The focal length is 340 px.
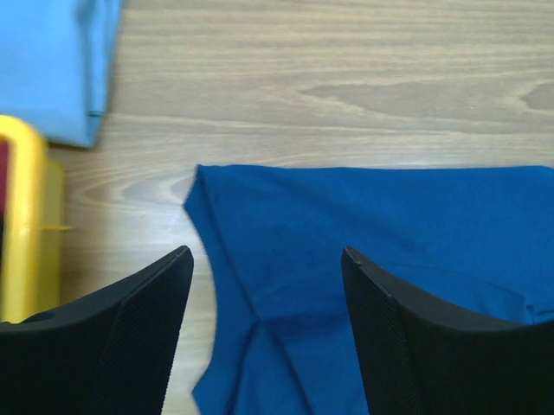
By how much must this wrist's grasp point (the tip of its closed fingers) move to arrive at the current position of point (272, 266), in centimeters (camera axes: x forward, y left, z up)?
(10.3, -0.1, -2.2)

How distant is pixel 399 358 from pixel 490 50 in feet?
1.025

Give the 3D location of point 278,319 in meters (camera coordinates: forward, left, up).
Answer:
(0.248, 0.001, -0.079)

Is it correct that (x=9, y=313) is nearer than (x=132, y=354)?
No

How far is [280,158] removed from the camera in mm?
265

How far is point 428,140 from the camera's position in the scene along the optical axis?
27.7 centimetres

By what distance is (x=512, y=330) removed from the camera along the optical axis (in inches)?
1.59

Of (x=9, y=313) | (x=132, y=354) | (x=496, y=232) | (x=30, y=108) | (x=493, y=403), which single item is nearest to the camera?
(x=493, y=403)

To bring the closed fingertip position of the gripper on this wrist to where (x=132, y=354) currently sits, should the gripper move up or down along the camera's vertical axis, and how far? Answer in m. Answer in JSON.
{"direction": "down", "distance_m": 0.019}

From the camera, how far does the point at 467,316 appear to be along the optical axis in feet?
0.236

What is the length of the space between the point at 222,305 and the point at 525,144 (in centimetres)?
28.3

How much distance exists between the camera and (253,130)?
0.868 ft

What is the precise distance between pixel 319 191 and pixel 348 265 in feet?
0.417

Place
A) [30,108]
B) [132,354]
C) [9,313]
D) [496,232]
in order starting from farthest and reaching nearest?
[496,232] > [30,108] > [9,313] > [132,354]

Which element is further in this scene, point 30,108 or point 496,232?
point 496,232

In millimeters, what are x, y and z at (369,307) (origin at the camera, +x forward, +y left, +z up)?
(103, -27, -29)

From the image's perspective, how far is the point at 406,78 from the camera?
0.279 metres

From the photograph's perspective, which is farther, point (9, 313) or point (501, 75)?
point (501, 75)

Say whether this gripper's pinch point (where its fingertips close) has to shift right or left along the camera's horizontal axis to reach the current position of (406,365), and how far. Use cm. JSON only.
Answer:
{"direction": "right", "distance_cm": 3.4}

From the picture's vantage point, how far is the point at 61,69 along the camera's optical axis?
0.753 ft

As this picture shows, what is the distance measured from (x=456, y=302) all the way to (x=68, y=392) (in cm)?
26.5

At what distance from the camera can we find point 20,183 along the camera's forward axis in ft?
0.615

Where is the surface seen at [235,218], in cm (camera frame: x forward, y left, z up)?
(25.2, 3.2, -0.5)

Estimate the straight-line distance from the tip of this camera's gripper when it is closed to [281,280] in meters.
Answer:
0.108

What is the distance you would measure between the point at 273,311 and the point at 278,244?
0.050m

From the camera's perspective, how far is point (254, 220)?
0.826 ft

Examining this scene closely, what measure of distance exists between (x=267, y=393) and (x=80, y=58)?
270mm
